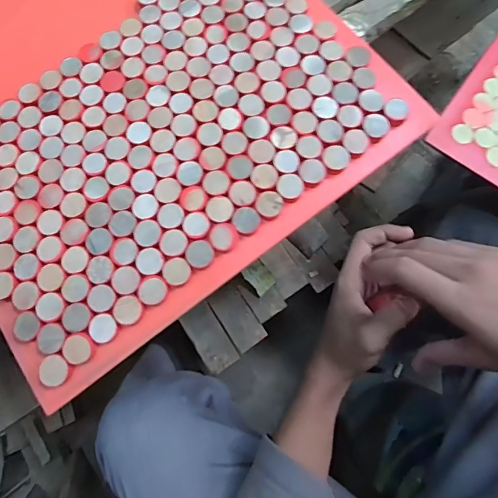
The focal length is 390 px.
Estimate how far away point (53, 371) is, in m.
0.290
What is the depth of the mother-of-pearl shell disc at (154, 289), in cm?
30.5
